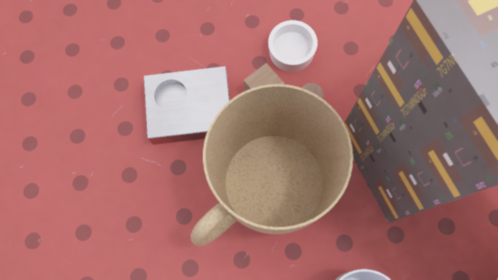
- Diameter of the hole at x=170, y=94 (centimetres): 2.9 centimetres
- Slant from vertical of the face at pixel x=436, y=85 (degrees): 0°
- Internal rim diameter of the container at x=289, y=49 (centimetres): 3.6 centimetres
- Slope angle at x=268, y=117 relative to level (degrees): 87°
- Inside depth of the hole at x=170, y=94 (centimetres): 0.9 centimetres
